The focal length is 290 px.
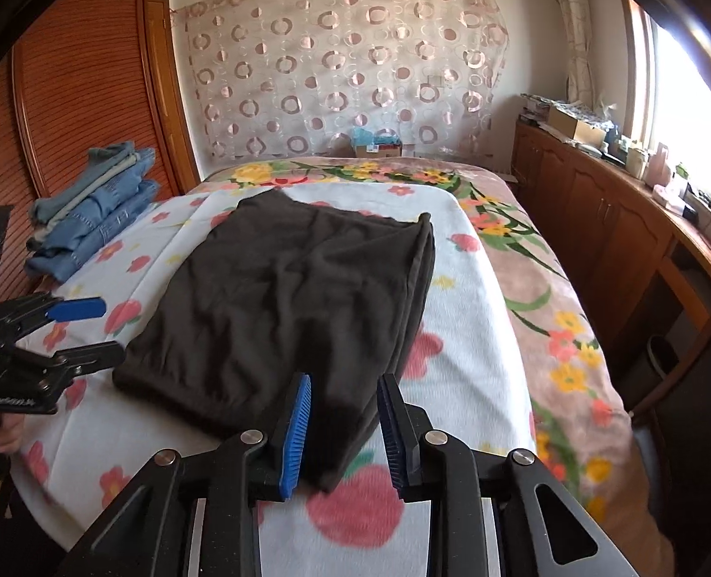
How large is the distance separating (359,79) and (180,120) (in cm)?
135.8

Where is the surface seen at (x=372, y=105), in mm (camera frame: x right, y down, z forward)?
(139, -1304, 1897)

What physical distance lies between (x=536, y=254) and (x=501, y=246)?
11.2cm

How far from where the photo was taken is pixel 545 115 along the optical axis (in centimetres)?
145.4

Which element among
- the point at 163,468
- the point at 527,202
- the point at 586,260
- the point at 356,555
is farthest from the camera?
the point at 527,202

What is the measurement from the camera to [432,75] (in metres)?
1.685

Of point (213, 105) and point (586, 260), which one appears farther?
point (213, 105)

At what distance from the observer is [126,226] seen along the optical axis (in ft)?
1.415

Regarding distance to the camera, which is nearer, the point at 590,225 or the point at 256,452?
the point at 256,452

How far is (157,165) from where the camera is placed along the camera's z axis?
1128 mm

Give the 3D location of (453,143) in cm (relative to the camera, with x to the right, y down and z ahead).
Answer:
(71.7, -106.2, 197.2)

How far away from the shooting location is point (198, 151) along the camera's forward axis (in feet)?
7.087

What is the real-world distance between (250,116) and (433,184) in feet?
5.145

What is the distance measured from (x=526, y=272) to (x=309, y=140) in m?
1.905

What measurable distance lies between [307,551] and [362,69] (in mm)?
2310

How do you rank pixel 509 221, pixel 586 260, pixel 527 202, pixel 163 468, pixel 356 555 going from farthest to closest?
pixel 527 202 → pixel 586 260 → pixel 509 221 → pixel 356 555 → pixel 163 468

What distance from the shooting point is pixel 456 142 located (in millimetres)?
1963

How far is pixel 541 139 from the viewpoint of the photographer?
1491 mm

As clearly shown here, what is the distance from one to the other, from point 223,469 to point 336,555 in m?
0.109

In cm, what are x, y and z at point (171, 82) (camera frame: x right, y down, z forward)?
(-132.3, -159.4, 159.0)

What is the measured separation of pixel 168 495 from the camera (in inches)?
1.98

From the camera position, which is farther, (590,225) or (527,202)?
(527,202)

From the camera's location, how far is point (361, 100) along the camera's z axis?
187.8 centimetres
